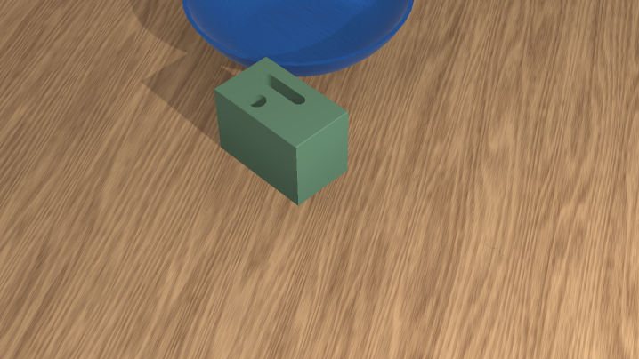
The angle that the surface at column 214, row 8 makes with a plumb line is 44°.
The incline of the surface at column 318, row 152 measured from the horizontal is 90°.
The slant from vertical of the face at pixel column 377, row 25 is 50°.
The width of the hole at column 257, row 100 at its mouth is 11 mm.
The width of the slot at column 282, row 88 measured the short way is 8 mm.
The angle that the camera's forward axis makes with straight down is 44°.
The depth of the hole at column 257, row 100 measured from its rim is 8 mm.
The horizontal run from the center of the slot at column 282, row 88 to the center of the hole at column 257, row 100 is 18 mm.
